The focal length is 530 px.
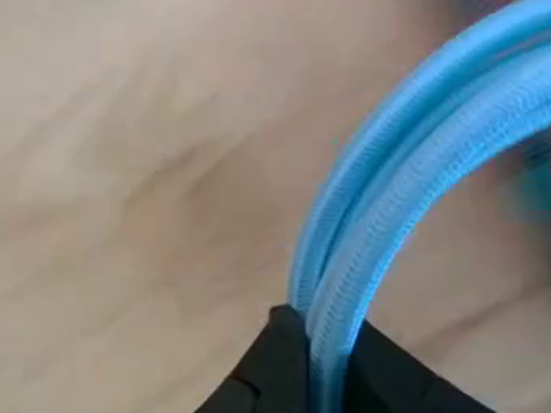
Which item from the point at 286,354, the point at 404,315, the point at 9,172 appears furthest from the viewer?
the point at 404,315

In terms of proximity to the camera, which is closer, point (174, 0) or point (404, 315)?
point (174, 0)

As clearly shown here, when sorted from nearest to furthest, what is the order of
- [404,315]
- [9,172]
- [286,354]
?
[286,354] < [9,172] < [404,315]

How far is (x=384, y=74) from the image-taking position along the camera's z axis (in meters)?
0.166

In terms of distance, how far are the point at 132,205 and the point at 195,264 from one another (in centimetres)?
2.6

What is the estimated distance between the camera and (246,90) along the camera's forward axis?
0.158 m

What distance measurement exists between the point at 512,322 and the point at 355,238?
0.419ft

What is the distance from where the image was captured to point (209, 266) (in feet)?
0.533

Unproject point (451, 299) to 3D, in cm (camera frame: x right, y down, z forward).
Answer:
(6.0, 3.1, 17.9)

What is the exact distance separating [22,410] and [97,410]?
2.2 centimetres

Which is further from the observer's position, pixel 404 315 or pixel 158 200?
pixel 404 315

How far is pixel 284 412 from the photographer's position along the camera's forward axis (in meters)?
0.064

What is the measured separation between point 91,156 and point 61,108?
0.015 metres

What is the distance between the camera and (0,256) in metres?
0.149

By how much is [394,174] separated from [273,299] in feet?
0.297

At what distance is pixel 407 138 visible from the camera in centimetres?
8.9

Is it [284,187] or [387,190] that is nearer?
[387,190]

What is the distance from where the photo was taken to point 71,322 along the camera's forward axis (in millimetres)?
156

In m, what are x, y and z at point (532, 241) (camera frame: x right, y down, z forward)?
(0.087, 0.012, 0.182)

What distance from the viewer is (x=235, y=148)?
159mm

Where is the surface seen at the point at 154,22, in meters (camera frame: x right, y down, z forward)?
(-0.034, -0.051, 0.150)

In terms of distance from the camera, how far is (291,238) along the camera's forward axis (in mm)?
166
